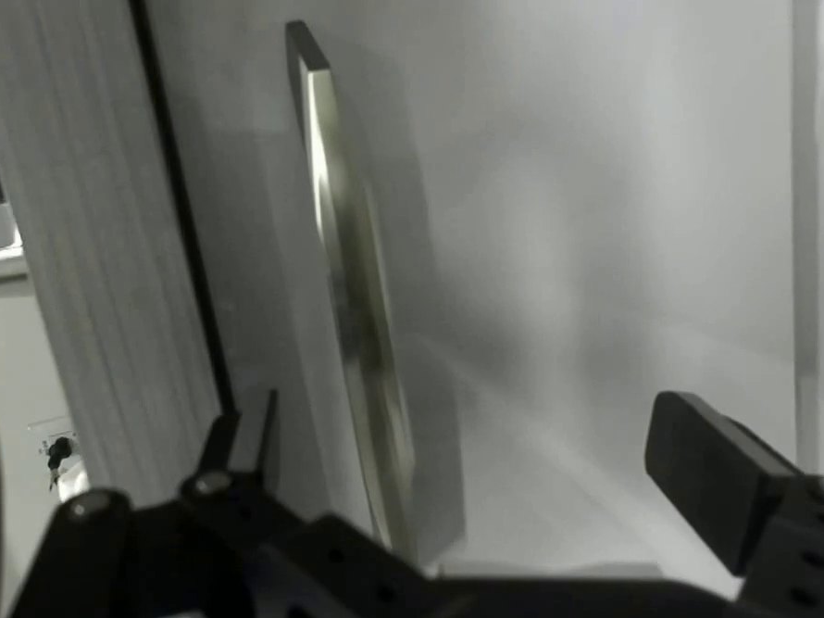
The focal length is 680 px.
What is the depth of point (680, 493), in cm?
14.7
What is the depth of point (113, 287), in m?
0.166
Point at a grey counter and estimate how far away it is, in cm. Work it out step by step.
Location: (95, 242)
Opposite edges: (27, 259), (177, 224)
Span in pixels = sqrt((177 - 27)^2 + (259 - 224)^2) = 154 px
Real span ≈ 3.6 cm
Distance from the camera = focal length * real span / span in pixels = 680 * 3.6 / 154 = 15.9 cm
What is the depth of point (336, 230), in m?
0.176
